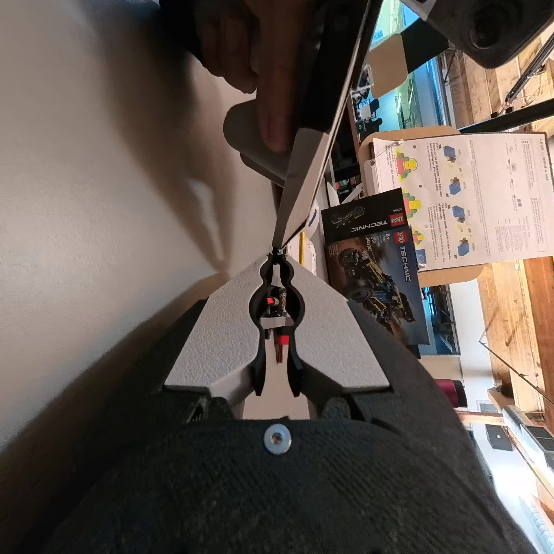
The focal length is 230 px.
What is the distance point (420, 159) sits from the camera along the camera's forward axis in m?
0.50

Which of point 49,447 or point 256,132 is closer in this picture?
point 49,447

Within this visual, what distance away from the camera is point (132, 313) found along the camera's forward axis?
9.6 cm

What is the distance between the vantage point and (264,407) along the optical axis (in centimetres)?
17.4

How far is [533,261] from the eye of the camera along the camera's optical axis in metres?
4.20

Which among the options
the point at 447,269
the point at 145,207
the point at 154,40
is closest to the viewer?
the point at 145,207

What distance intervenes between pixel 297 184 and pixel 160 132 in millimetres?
78

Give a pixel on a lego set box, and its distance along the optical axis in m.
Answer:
(377, 269), 0.395 m

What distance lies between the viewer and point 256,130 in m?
0.12

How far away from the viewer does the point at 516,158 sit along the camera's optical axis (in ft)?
1.71

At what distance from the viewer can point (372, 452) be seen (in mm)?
48

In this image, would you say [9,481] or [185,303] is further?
[185,303]

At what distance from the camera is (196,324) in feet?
0.27

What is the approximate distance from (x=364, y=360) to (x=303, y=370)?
0.062 feet

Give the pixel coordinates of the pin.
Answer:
(278,252)

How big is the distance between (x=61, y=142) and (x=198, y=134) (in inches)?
3.45

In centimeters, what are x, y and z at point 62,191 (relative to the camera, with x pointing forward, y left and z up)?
(8.0, 7.4, 3.0)

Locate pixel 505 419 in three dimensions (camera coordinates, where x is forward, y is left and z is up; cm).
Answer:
(475.8, -466.9, -292.1)

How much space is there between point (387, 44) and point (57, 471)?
2421mm
